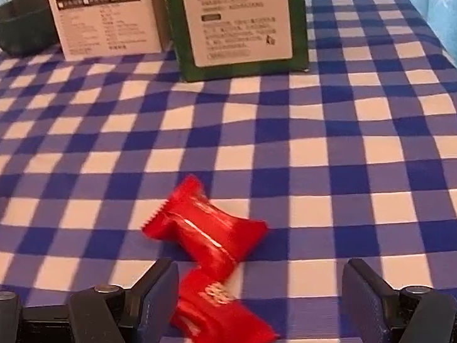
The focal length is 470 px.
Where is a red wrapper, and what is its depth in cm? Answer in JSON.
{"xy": [217, 238], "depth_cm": 27.4}
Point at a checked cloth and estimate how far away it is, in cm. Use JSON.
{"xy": [374, 155], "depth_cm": 34.2}
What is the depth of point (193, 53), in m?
0.436
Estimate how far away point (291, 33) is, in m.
0.426
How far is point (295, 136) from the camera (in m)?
0.366
